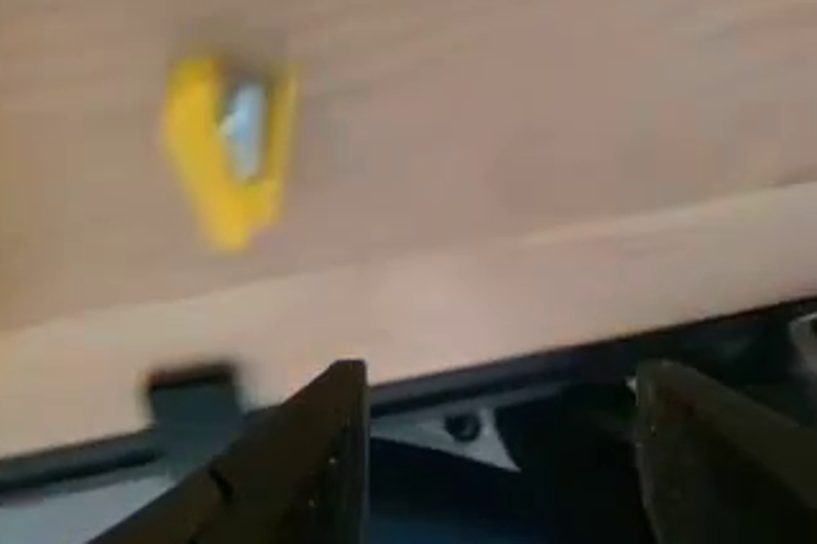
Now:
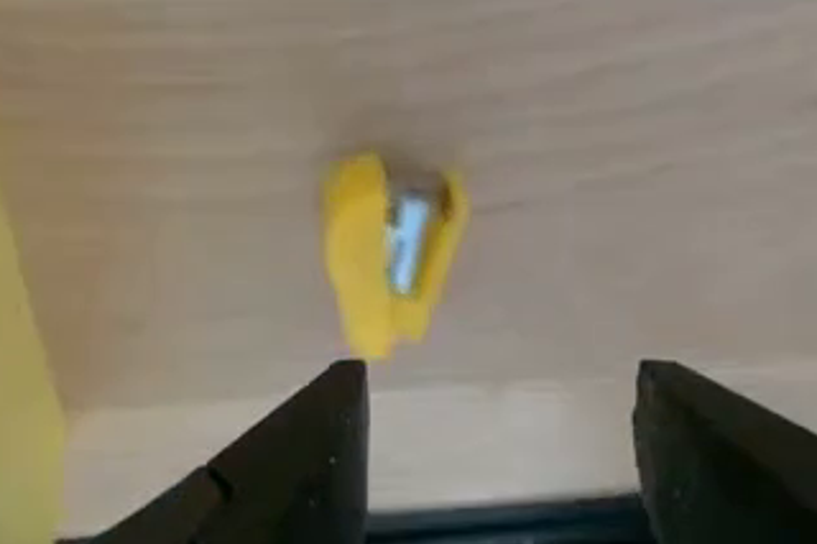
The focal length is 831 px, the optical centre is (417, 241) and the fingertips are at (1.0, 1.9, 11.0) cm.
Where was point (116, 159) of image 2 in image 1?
out of view
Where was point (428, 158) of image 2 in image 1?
[259, 54]
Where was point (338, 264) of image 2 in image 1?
[189, 167]
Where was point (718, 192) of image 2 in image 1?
[540, 58]
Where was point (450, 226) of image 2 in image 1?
[282, 113]
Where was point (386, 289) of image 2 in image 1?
[235, 184]
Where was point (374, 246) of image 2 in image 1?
[213, 146]
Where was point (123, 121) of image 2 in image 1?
out of view
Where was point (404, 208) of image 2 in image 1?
[238, 103]
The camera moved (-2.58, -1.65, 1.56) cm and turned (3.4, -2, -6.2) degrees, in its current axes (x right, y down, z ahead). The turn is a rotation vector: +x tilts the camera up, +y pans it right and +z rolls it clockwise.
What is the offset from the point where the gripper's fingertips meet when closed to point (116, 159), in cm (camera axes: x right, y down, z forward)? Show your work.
Match in image 1: out of view, so can't triangulate
Estimated depth: about 16.4 cm
Right of the camera = (x - centre x) * depth / focal length = (116 - 417) * 16.4 / 831 = -5.9 cm
Down from the camera = (y - centre y) * depth / focal length = (159 - 241) * 16.4 / 831 = -1.6 cm
From the fingertips = (right, down, depth) - fingertips = (-5.9, -1.6, 16.4) - (1.0, 1.9, 11.0) = (-6.9, -3.5, 5.4) cm
Between the fingers? no
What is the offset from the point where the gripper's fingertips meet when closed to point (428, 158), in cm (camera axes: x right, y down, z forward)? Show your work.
Match in image 1: (259, 54)
Lens distortion: small
Without the rotation = (259, 54) rotated by (-3.4, 2, 6.2) degrees = (309, 92)
Shift in x = 309 - 428 = -119 px
Pixels from centre = 309 - 417 = -108 px
Depth = (focal length * move right - pixels from centre * move ahead) / shift = (831 * (-2.58) - (-108) * 1.56) / (-119) = (-2143.98 - (-168.48)) / (-119) = -1975.5 / (-119) = 16.6 cm
Right of the camera = (x - centre x) * depth / focal length = (428 - 417) * 16.6 / 831 = 0.2 cm
Down from the camera = (y - centre y) * depth / focal length = (158 - 241) * 16.6 / 831 = -1.7 cm
From the fingertips = (right, down, depth) - fingertips = (0.2, -1.7, 16.6) - (1.0, 1.9, 11.0) = (-0.8, -3.6, 5.6) cm
Between the fingers? no
